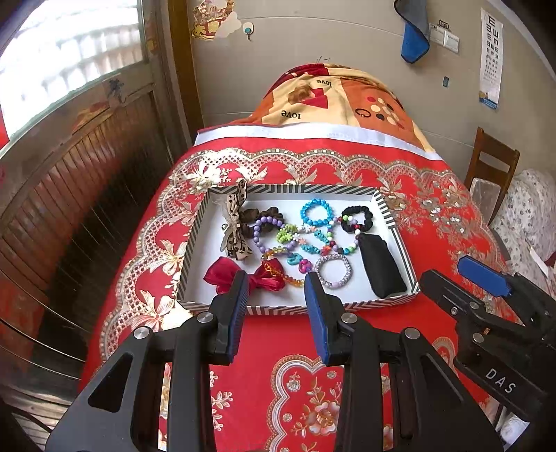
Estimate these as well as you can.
Of the leopard bow at <236, 226> and the red bow at <226, 274>, the camera is closer to the red bow.
The spot at pixel <263, 191> lies at a distance from the black pouch at <380, 271> of about 24.4 centimetres.
Straight-line distance, the black scrunchie at <366, 216> to the red bow at <226, 274>: 26.3 centimetres.
The distance from the camera to the folded orange blanket at <333, 101> comes out to 52.0 centimetres.
